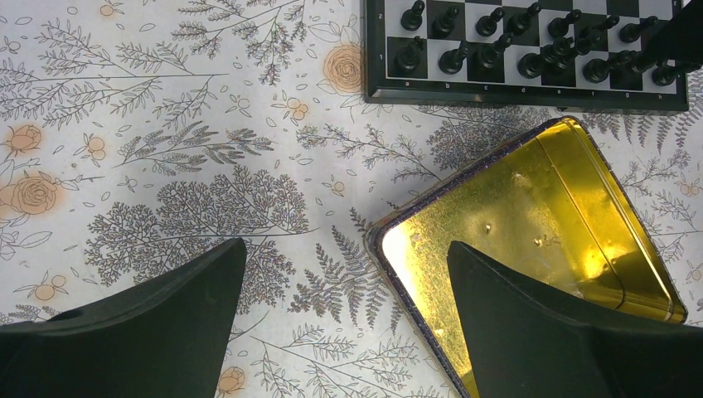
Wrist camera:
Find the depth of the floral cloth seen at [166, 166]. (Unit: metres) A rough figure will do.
about 0.26 m
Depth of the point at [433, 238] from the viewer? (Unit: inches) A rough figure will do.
about 11 in
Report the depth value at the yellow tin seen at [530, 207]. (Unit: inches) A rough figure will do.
about 11 in
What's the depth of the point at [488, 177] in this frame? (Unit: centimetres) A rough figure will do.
about 29 cm
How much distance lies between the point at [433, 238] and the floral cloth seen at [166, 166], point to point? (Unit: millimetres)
about 205 mm
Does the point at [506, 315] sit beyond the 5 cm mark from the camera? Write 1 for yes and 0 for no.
1
